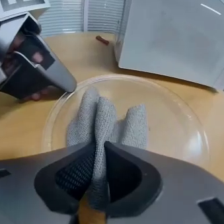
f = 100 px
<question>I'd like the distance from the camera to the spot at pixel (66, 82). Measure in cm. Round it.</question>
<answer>14 centimeters</answer>
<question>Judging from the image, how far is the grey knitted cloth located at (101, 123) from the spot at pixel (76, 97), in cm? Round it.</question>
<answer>9 centimeters</answer>
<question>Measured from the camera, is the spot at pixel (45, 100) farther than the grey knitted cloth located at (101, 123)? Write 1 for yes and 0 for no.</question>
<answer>1</answer>
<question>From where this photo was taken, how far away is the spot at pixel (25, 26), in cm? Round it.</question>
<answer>6 centimeters</answer>
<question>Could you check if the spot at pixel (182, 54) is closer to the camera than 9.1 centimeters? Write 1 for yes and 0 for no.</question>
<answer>0</answer>
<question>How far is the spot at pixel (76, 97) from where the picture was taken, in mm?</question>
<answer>168 millimeters</answer>
